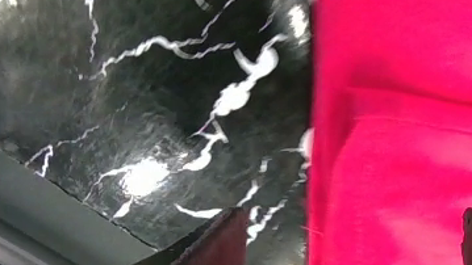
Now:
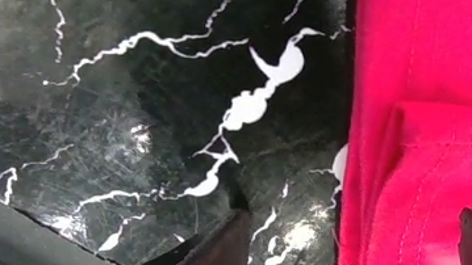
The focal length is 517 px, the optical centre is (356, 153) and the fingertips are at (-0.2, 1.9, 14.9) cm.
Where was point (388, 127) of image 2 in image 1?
[341, 110]
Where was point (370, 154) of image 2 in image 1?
[327, 130]
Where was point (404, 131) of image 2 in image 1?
[353, 111]
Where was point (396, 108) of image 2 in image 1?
[346, 93]
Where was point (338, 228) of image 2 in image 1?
[307, 198]
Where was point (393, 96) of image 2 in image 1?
[343, 84]
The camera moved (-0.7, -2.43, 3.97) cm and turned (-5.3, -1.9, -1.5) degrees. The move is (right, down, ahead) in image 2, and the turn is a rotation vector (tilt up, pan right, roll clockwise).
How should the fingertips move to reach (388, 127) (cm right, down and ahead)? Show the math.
Match in image 1: (341, 110)
Lens distortion: small
With the camera's turn undone = (341, 110) rotated by (5.3, 1.9, 1.5) degrees = (360, 61)
Disparity in y = 61 - 127 = -66 px
Pixels from centre = 61 - 153 = -92 px
Depth = (focal length * move down - pixels from centre * move ahead) / disparity = (517 * (-2.43) - (-92) * 3.97) / (-66) = (-1256.31 - (-365.24)) / (-66) = -891.07 / (-66) = 13.5 cm
Right of the camera = (x - centre x) * depth / focal length = (388 - 356) * 13.5 / 517 = 0.8 cm
Down from the camera = (y - centre y) * depth / focal length = (127 - 153) * 13.5 / 517 = -0.7 cm
Offset = (right, down, depth) - fingertips = (0.8, -0.7, 13.5) - (-0.2, 1.9, 14.9) = (1.0, -2.6, -1.4) cm
Between the fingers? no
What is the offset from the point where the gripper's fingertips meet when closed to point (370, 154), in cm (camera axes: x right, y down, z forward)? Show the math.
Match in image 1: (327, 130)
Lens distortion: small
With the camera's turn undone = (327, 130) rotated by (5.3, 1.9, 1.5) degrees = (345, 81)
Disparity in y = 81 - 154 = -73 px
Pixels from centre = 81 - 153 = -72 px
Depth = (focal length * move down - pixels from centre * move ahead) / disparity = (517 * (-2.43) - (-72) * 3.97) / (-73) = (-1256.31 - (-285.84)) / (-73) = -970.47 / (-73) = 13.3 cm
Right of the camera = (x - centre x) * depth / focal length = (370 - 356) * 13.3 / 517 = 0.4 cm
Down from the camera = (y - centre y) * depth / focal length = (154 - 153) * 13.3 / 517 = 0.0 cm
Offset = (right, down, depth) - fingertips = (0.4, 0.0, 13.3) - (-0.2, 1.9, 14.9) = (0.6, -1.9, -1.6) cm
Between the fingers? no
